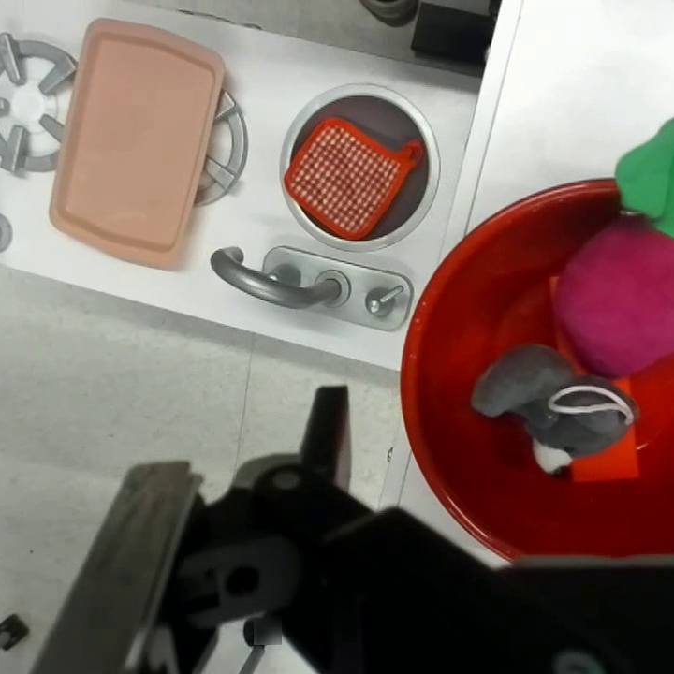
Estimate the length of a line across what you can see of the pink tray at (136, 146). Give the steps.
Physical size ~ 15.3 cm
Opposite edges: (65, 126), (207, 161)
Apparent size = sqrt((207 - 65)**2 + (161 - 126)**2) = 146 px
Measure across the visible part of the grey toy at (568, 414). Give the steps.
Physical size ~ 5.7 cm
Opposite edges: (495, 361), (611, 446)
Apparent size = sqrt((611 - 495)**2 + (446 - 361)**2) = 144 px
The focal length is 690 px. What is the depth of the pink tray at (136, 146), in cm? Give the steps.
Distance from the camera = focal length * physical size / apparent size = 690 * 15.3 / 146 = 72.3 cm
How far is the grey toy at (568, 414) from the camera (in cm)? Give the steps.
Distance from the camera = focal length * physical size / apparent size = 690 * 5.7 / 144 = 27.3 cm
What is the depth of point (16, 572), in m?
1.403
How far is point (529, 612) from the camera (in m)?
0.075
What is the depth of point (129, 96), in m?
0.697
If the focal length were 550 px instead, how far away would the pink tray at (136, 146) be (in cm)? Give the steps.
Distance from the camera = focal length * physical size / apparent size = 550 * 15.3 / 146 = 57.6 cm
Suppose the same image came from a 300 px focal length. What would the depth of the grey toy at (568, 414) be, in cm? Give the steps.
Distance from the camera = focal length * physical size / apparent size = 300 * 5.7 / 144 = 11.9 cm
